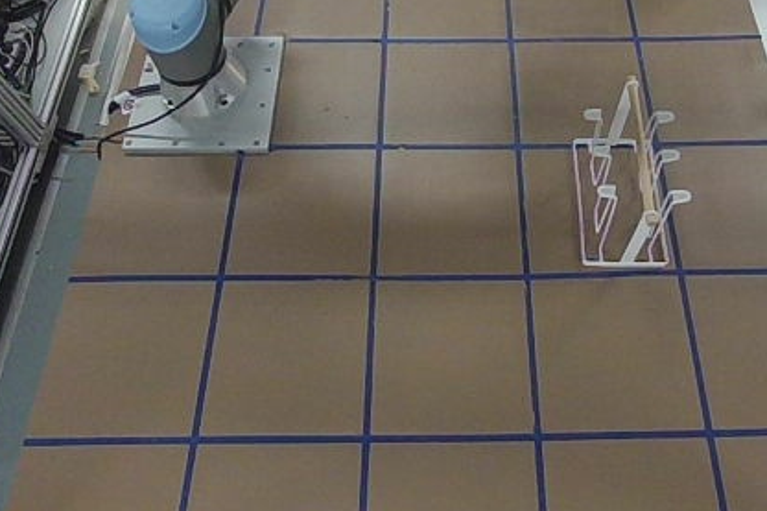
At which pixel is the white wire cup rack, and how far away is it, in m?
(624, 207), 1.116 m
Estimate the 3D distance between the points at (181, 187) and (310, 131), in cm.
23.4
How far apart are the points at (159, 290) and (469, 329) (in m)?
0.483
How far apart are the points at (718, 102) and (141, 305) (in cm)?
102.7
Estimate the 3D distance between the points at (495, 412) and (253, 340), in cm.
37.0
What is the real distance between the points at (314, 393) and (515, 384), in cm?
28.9
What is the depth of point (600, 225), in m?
1.089
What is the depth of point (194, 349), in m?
1.006
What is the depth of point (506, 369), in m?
0.991
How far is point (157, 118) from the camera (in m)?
1.186
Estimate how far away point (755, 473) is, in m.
0.918
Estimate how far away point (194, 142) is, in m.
1.177
